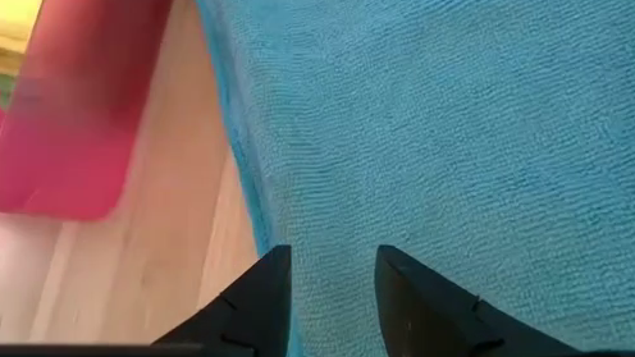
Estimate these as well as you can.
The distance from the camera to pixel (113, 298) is 18.3 centimetres.
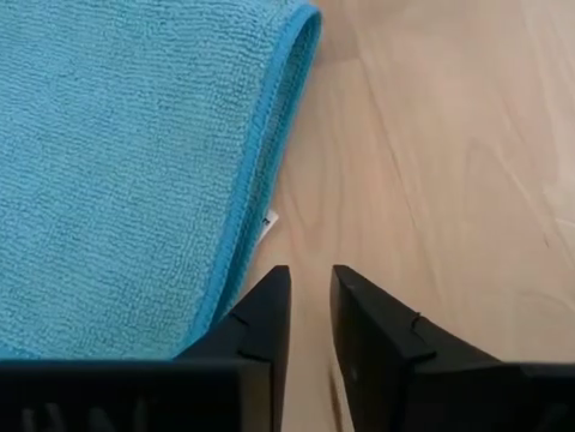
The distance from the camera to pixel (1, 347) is 12.6 centimetres.
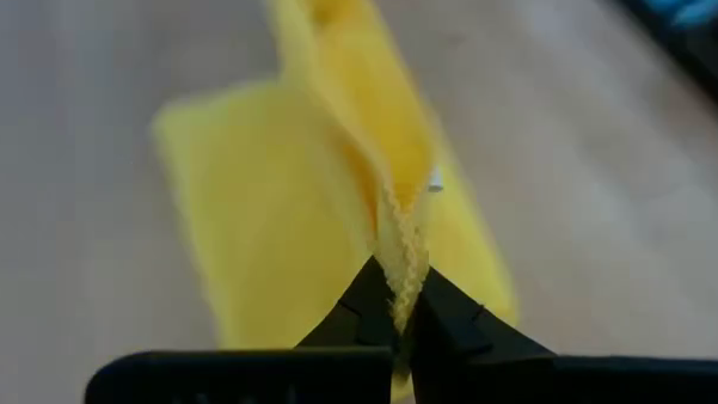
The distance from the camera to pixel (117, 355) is 14.1 centimetres.
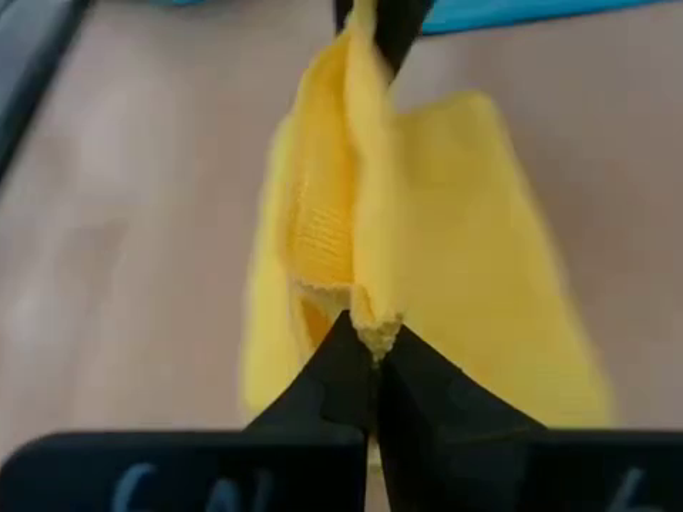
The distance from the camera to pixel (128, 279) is 21.7 centimetres.
